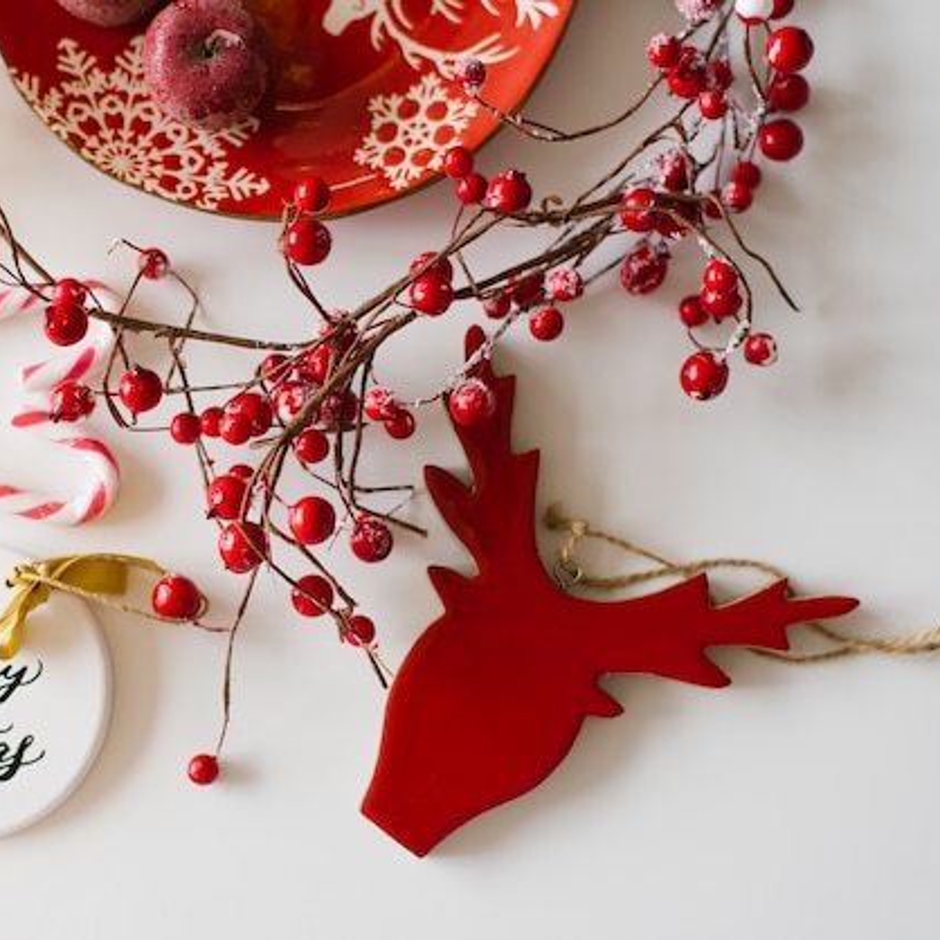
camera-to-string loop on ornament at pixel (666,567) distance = 51.1 cm
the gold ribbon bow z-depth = 50.8 cm
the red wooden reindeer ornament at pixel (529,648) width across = 10.3 cm
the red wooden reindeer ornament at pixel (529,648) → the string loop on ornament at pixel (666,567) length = 4.1 cm
